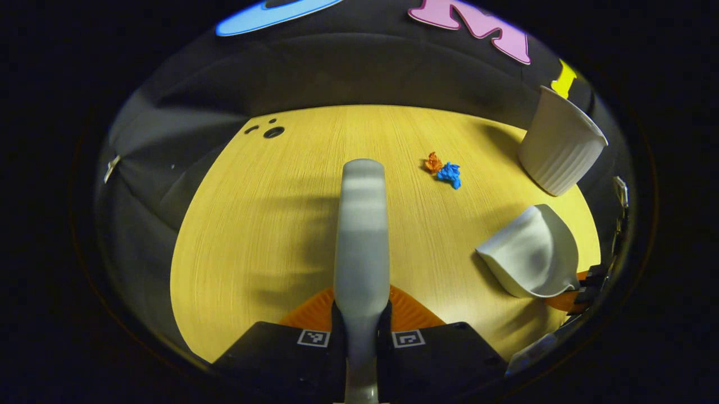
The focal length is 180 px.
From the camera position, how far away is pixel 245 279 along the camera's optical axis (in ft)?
0.608

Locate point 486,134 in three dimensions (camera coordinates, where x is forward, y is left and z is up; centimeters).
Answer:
(37.6, -36.2, 22.8)

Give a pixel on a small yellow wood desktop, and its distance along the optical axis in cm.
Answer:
[269,224], 23.3 cm

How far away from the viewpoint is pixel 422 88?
363mm

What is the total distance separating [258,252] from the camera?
20.9 centimetres

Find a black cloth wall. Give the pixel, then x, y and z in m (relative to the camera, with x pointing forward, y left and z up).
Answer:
[348,73], at (0.314, 0.024, 0.354)

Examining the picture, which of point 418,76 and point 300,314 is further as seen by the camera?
point 418,76

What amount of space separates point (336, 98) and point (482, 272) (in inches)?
20.51

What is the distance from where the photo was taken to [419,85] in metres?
0.353

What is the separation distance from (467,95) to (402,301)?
560 millimetres

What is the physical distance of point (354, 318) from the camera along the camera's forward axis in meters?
0.094

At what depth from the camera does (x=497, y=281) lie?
0.176 metres

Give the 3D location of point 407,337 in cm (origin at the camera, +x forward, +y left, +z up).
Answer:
(6.2, -2.4, -7.3)

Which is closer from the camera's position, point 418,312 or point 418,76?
point 418,312

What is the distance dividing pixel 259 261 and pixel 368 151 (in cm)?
27.0

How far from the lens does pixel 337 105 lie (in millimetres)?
427

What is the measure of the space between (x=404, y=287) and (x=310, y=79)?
505mm

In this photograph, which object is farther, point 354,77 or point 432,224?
point 354,77

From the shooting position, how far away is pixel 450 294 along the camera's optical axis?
176mm
